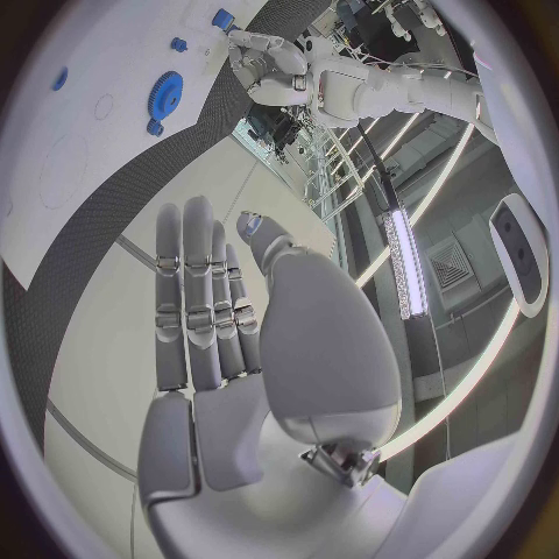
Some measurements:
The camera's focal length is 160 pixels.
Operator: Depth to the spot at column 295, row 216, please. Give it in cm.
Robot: Around 135.2 centimeters.
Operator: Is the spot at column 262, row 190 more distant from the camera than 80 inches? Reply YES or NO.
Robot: NO
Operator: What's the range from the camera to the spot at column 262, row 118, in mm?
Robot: About 1360 millimeters from the camera.
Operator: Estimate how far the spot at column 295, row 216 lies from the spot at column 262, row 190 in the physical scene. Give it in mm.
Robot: I get 339 millimeters.
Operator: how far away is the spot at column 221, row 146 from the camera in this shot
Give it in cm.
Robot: I'd say 104.0 centimeters.
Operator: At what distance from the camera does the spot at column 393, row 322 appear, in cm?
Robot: That's 177.6 centimeters.
